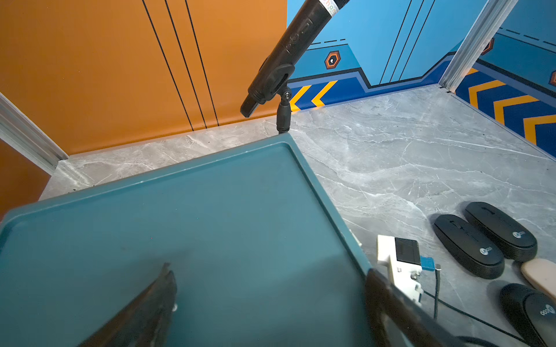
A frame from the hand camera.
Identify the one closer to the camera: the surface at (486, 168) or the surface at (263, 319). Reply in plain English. Between the surface at (486, 168) and the surface at (263, 319), the one more in the foreground is the surface at (263, 319).
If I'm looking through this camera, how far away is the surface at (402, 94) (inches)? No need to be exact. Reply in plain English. Along the camera's viewing axis, the surface at (402, 94) is 24 inches out.
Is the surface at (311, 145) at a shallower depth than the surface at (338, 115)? yes
